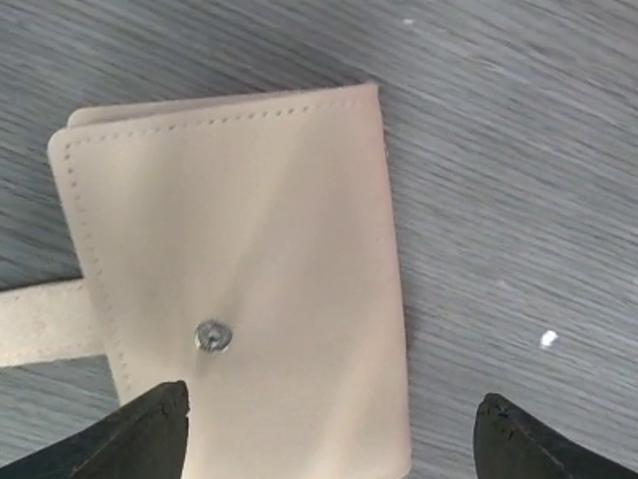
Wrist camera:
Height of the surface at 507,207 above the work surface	0.000 m
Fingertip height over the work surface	0.033 m
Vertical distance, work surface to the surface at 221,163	0.017 m
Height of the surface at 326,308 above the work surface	0.017 m
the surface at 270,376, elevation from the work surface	0.016 m
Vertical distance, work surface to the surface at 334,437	0.017 m
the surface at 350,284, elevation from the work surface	0.016 m
